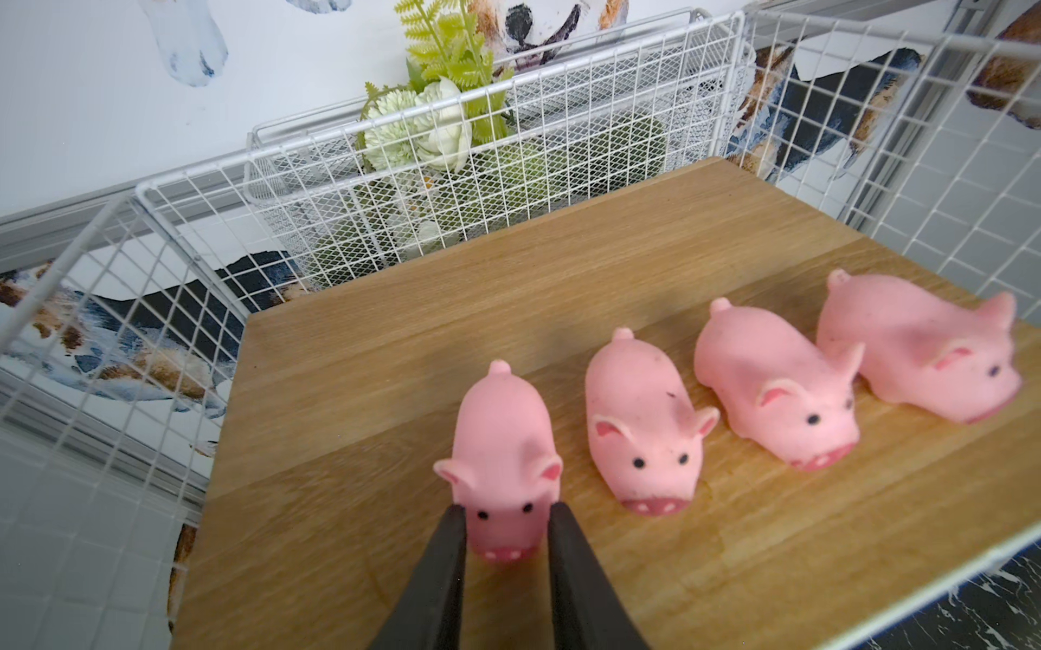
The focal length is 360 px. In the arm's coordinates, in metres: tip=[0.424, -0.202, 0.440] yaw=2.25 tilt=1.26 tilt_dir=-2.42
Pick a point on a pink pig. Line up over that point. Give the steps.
Pink pig: at (938, 359)
Where the gripper would land: (510, 523)
Gap right in the image ≈ 0.117 m
Gap up in the image ≈ 0.030 m
Image right, in the arm's axes = (cos(yaw), sin(yaw)) = (cos(2.25), sin(2.25)) = (-0.628, 0.778)
Image up, in the arm's axes = (-sin(yaw), cos(yaw)) = (-0.778, -0.628)
Move = gap right * image right + gap up * image up = 0.117 * (-0.628, 0.778) + 0.030 * (-0.778, -0.628) = (-0.097, 0.072) m
New position = tip + move = (0.424, -0.202) + (-0.097, 0.072) = (0.327, -0.130) m
Length of the move = sqrt((-0.097)^2 + 0.072^2) = 0.121 m
Lined up before the move (within 0.02 m)? 0.121 >= 0.02, so no
